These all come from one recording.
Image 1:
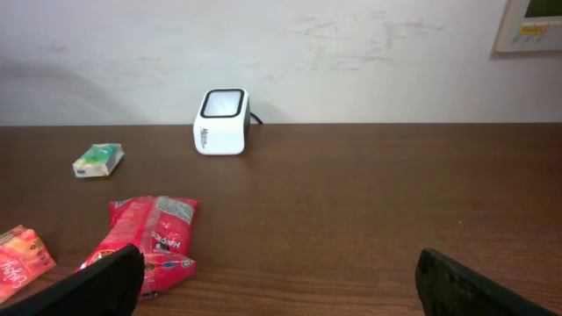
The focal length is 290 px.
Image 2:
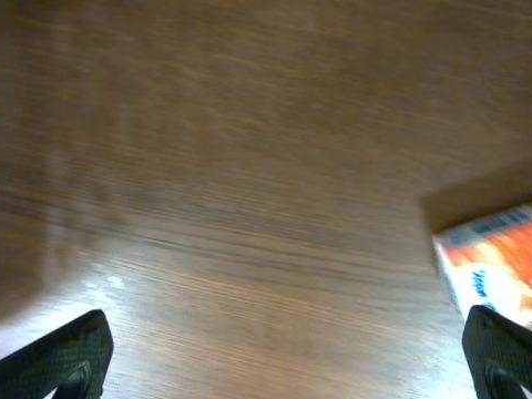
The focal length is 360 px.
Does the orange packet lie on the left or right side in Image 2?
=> right
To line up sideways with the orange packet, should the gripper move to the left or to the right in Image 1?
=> left
